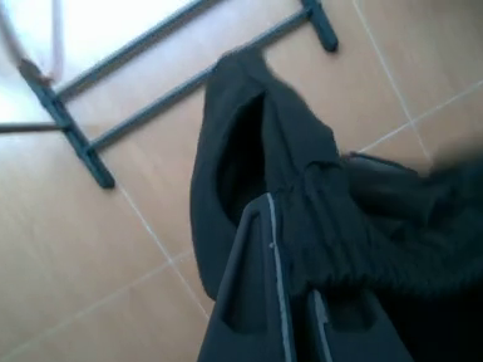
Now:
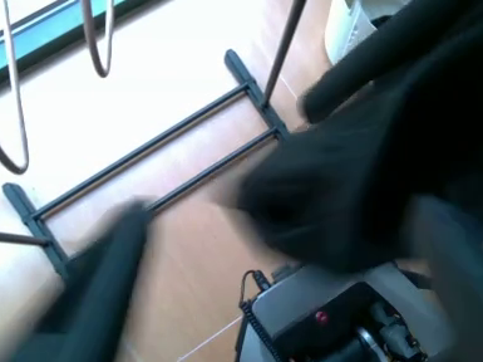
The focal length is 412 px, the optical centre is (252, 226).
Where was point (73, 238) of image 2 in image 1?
[93, 123]
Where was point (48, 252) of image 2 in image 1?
[69, 137]
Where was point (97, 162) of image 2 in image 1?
[113, 41]
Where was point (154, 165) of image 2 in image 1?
[174, 46]
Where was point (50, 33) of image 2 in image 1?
out of view
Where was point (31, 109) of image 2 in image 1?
out of view
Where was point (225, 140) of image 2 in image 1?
[252, 19]
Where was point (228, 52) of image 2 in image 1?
out of view
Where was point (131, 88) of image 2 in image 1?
out of view
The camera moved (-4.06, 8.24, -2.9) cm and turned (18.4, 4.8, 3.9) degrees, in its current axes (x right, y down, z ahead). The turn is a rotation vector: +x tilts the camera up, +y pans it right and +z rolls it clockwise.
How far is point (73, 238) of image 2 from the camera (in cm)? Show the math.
Match in image 1: (93, 123)
Lens distortion: small
Corrected for the turn = (93, 123) rotated by (-18.4, -4.8, -3.9) degrees = (54, 268)
Disparity in y = 268 - 238 = 30 px
Pixels from centre = 268 - 226 = 42 px
Depth = (focal length * move down - pixels from centre * move ahead) / disparity = (412 * 8.24 - 42 * (-2.9)) / 30 = (3394.88 - (-121.8)) / 30 = 3516.68 / 30 = 117.2 cm
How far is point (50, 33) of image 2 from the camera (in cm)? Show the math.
Match in image 1: out of view, so can't triangulate
Estimated depth ≈ 117.9 cm
